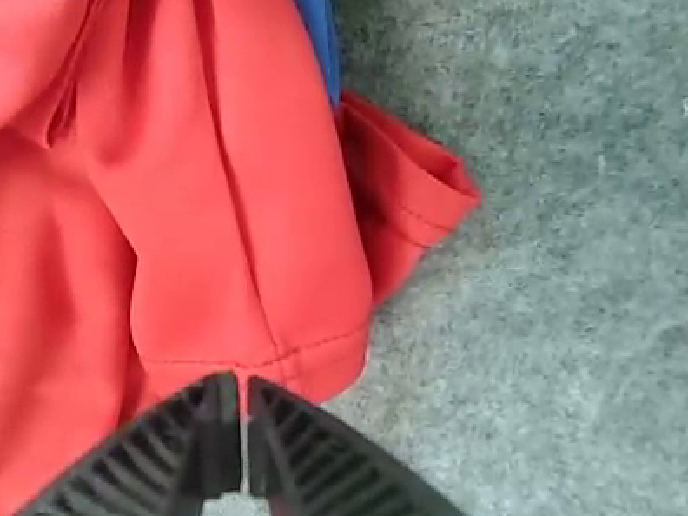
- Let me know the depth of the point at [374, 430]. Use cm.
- 23.3 centimetres
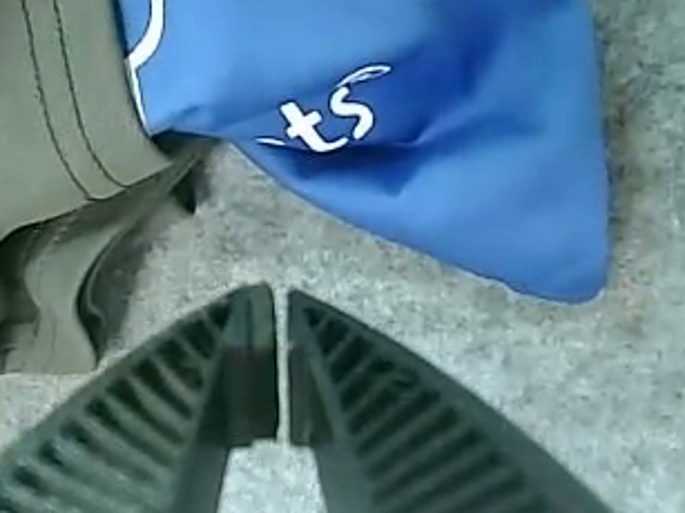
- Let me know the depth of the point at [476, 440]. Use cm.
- 10.2 centimetres
